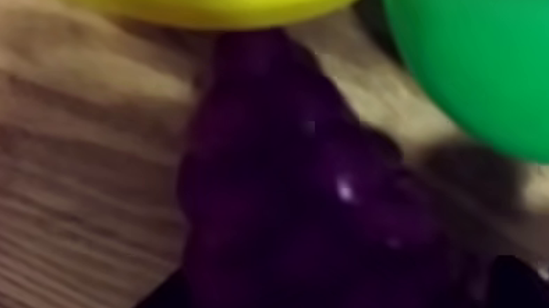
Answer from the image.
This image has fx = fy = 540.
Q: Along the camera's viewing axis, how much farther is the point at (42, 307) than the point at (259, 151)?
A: 6.1 centimeters.
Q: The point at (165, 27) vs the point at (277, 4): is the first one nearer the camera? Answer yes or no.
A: No.
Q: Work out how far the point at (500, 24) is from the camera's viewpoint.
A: 7.1 centimeters.
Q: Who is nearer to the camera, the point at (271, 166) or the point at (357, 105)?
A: The point at (271, 166).
